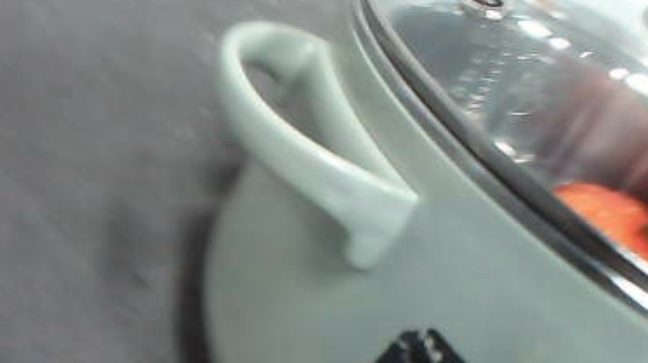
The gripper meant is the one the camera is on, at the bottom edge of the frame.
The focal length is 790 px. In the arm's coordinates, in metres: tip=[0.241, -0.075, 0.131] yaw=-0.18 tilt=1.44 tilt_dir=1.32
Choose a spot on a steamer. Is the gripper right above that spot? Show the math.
Steamer: at (426, 301)
Where the gripper would land: below the picture
Error right in the picture ≈ 0.013 m
Error up in the picture ≈ 0.047 m
Picture right, in the arm's axes = (cos(yaw), sin(yaw)) = (cos(-0.18), sin(-0.18)) = (0.984, -0.179)
Picture up, in the arm's axes = (-sin(yaw), cos(yaw)) = (0.179, 0.984)
Move = error right × picture right + error up × picture up = 0.013 × (0.984, -0.179) + 0.047 × (0.179, 0.984) = (0.021, 0.044) m
New position = tip + move = (0.241, -0.075) + (0.021, 0.044) = (0.262, -0.031) m
Distance to move = √(0.021² + 0.044²) = 0.049 m
Lined up (within 0.02 m)? 0.049 ≥ 0.02, so no
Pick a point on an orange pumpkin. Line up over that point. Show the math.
Orange pumpkin: at (643, 235)
Where the gripper would land: below the picture
Error right in the picture ≈ 0.104 m
Error up in the picture ≈ 0.145 m
Picture right, in the arm's axes = (cos(yaw), sin(yaw)) = (cos(-0.18), sin(-0.18)) = (0.984, -0.179)
Picture up, in the arm's axes = (-sin(yaw), cos(yaw)) = (0.179, 0.984)
Move = error right × picture right + error up × picture up = 0.104 × (0.984, -0.179) + 0.145 × (0.179, 0.984) = (0.128, 0.124) m
New position = tip + move = (0.241, -0.075) + (0.128, 0.124) = (0.369, 0.049) m
Distance to move = √(0.128² + 0.124²) = 0.178 m
Lined up before moving (within 0.02 m)? 0.178 ≥ 0.02, so no
